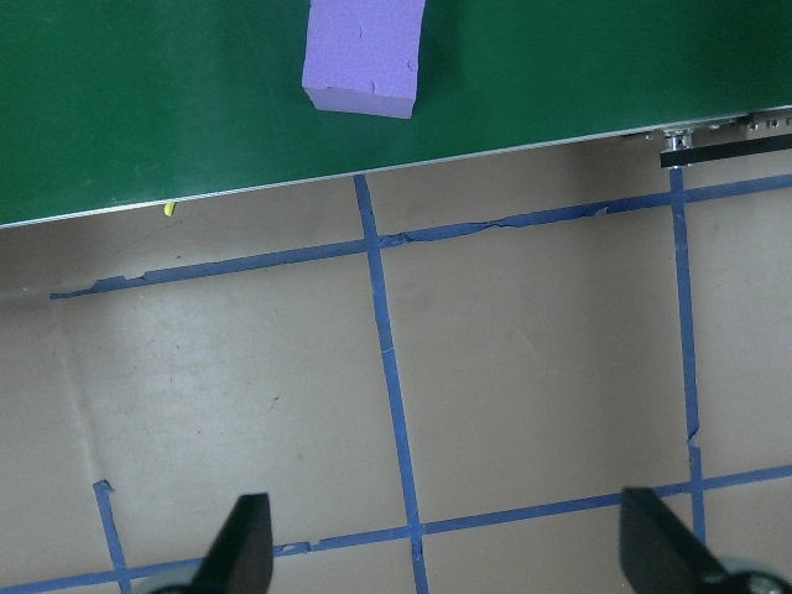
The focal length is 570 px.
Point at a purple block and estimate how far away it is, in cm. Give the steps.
Location: (364, 57)
Endpoints: (305, 49), (419, 60)
Apparent span = √((419 − 305)² + (60 − 49)²) = 115 px
True span ≈ 6.2 cm
Depth = focal length × true span / apparent span = 570 × 6.2 / 115 = 30.7 cm
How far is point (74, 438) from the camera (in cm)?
45.7
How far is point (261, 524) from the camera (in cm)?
13.5
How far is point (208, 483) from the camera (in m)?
0.47
